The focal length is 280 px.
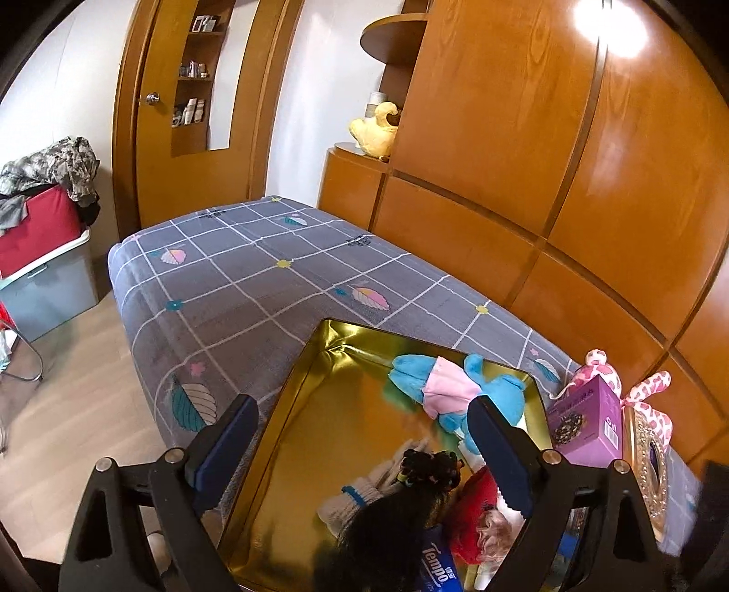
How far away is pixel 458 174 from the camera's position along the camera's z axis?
0.516 meters

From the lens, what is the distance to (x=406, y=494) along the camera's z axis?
0.528ft

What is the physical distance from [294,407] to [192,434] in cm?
11.1

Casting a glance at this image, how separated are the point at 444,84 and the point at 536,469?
67.5 centimetres

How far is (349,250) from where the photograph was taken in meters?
0.579

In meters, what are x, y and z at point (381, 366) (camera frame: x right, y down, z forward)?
(0.023, 0.061, 0.342)

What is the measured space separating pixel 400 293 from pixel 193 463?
1.471 ft

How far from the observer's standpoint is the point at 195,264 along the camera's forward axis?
16.83 inches

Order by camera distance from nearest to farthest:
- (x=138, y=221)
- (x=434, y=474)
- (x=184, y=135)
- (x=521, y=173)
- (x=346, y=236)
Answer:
(x=434, y=474)
(x=521, y=173)
(x=346, y=236)
(x=138, y=221)
(x=184, y=135)

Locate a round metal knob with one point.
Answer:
(152, 98)

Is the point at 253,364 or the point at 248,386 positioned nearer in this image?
the point at 248,386

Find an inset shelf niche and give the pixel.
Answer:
[197, 73]

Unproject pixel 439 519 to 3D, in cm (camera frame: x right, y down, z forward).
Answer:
(6.6, 17.1, 18.5)

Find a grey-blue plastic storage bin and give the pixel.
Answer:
[49, 291]

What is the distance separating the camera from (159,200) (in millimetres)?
1182

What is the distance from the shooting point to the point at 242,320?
355mm

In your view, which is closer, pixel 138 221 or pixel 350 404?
pixel 350 404

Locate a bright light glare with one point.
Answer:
[611, 22]

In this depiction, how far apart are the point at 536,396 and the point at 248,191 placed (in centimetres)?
197.7

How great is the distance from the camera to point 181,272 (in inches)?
15.78

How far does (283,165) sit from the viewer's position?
5.175 ft
